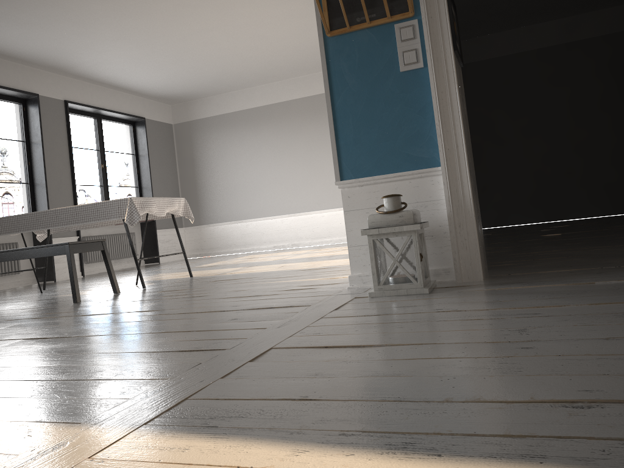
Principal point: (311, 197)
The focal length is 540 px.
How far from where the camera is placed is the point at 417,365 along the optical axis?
4.42ft

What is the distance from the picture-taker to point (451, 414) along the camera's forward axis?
1.00 meters

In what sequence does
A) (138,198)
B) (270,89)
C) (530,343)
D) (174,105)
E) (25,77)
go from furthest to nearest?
(174,105)
(270,89)
(25,77)
(138,198)
(530,343)

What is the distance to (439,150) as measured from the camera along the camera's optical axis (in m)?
2.74

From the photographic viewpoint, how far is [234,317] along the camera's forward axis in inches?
95.7

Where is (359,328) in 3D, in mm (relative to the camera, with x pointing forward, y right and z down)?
(1874, 164, 457)

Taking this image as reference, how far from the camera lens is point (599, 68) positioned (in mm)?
7877

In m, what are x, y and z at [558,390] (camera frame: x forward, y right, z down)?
(1.05, 0.48, 0.38)

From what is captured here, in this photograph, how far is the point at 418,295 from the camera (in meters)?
2.47

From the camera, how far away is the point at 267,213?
977 cm

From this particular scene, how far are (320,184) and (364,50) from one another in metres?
6.50

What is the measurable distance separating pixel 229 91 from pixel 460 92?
766cm

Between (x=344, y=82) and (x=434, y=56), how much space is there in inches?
19.9

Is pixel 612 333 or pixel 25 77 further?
pixel 25 77

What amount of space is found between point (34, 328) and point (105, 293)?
1719 millimetres

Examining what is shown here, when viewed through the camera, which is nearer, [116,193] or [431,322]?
[431,322]

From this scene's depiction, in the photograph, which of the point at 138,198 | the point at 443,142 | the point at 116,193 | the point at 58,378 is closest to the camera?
the point at 58,378

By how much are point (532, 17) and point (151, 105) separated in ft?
21.6

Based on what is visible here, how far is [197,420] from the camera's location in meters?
1.13

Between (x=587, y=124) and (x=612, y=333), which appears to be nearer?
(x=612, y=333)

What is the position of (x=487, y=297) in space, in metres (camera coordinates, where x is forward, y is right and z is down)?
(2.19, 0.71, 0.41)

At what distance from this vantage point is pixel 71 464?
97cm

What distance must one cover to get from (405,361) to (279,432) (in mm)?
495
